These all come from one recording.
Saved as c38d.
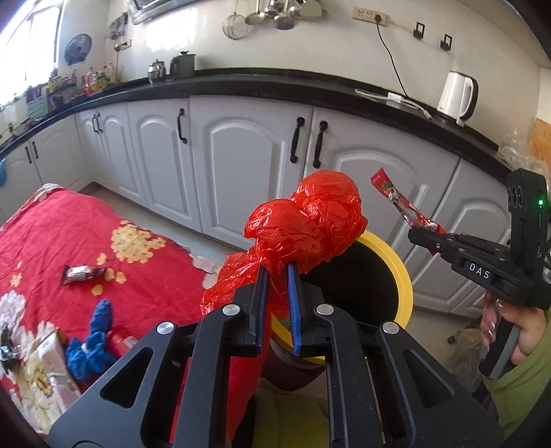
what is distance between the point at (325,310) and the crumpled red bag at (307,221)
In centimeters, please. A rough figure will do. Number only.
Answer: 5
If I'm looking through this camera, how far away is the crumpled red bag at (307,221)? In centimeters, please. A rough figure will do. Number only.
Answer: 12
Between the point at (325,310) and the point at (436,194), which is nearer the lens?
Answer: point at (325,310)
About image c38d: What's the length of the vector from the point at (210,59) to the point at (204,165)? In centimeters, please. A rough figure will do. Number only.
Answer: 79
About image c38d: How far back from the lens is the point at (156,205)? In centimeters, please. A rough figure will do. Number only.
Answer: 96
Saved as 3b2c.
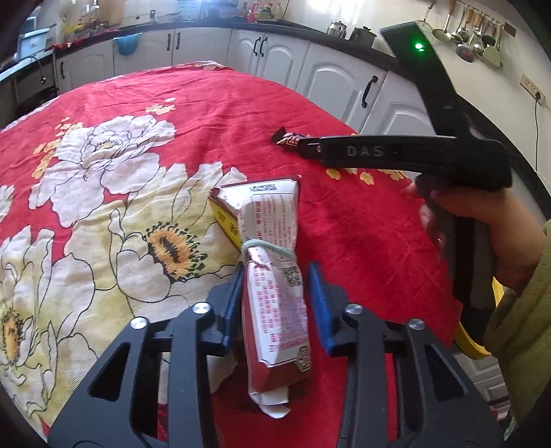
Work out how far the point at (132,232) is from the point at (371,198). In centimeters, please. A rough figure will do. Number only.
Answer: 20
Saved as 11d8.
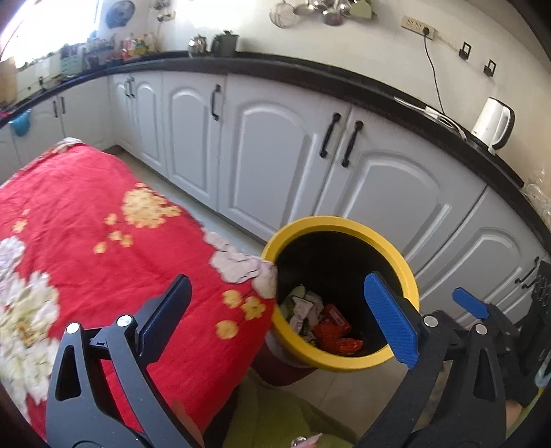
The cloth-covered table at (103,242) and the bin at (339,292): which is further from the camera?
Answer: bin
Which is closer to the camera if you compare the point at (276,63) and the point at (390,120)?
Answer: point at (390,120)
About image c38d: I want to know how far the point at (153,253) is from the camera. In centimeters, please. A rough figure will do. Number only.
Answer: 23
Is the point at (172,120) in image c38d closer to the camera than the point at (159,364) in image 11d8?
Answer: No.
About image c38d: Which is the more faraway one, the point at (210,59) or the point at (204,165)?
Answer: point at (210,59)
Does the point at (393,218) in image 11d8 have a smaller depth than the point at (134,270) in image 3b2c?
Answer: No.
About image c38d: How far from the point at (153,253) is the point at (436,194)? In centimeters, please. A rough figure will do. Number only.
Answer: 62
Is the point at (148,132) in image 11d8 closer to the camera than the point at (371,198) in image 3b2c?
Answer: No.
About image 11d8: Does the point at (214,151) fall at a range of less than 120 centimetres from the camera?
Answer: Yes.
